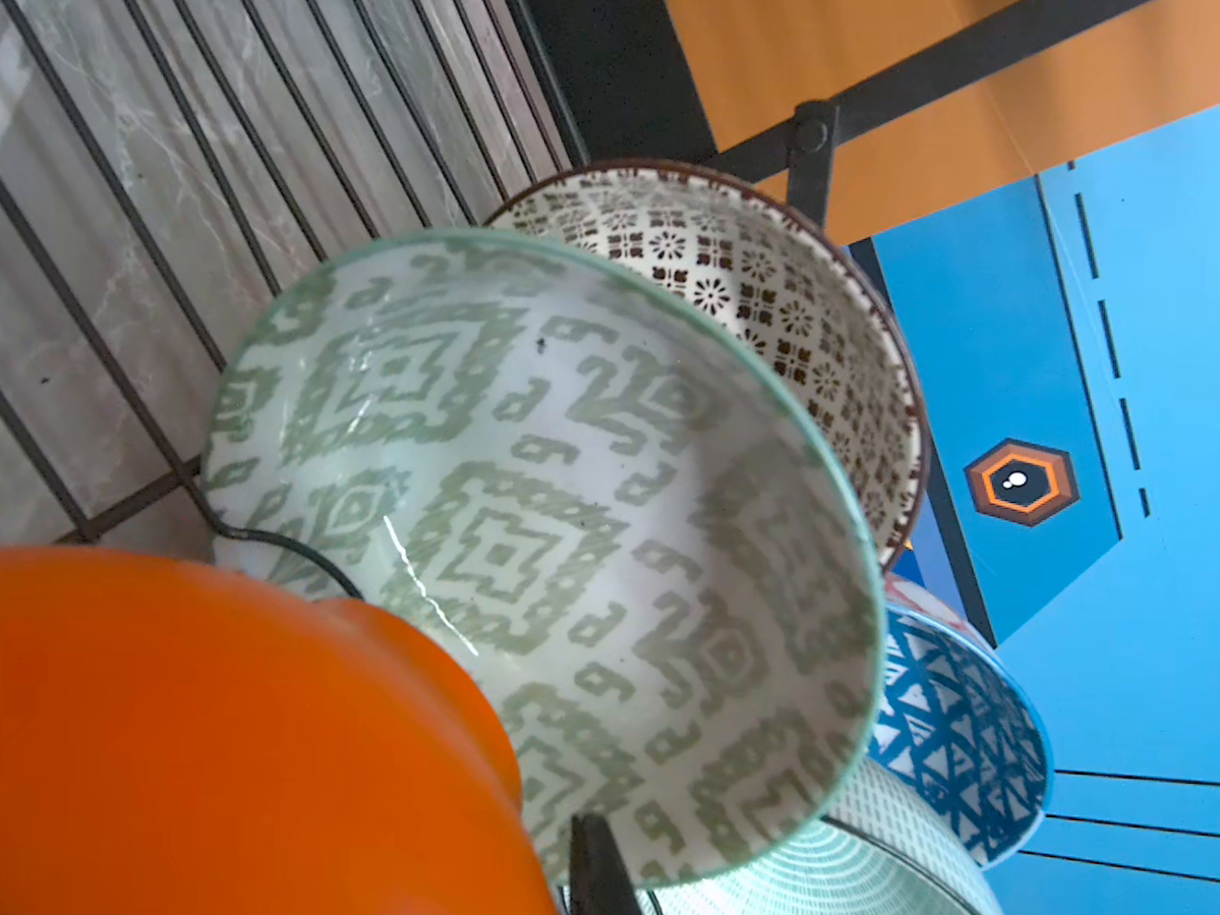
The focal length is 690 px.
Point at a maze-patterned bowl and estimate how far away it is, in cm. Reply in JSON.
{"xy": [560, 474], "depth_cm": 14.8}
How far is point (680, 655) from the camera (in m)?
0.14
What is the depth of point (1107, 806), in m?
0.40
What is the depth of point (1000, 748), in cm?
21.1
